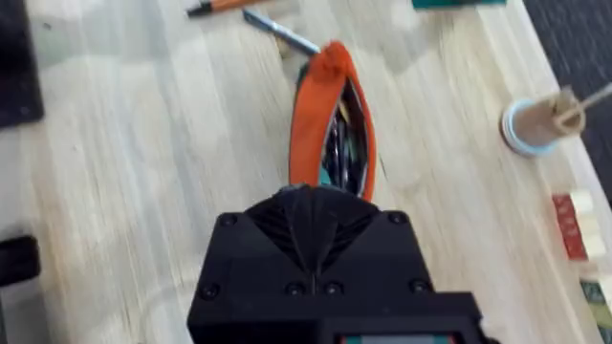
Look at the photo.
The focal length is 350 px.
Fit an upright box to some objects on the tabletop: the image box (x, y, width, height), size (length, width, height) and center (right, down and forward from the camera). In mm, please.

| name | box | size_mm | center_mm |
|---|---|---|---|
| orange pencil case | [289, 42, 87, 159] | [167, 92, 97] | [29, -55, 407] |

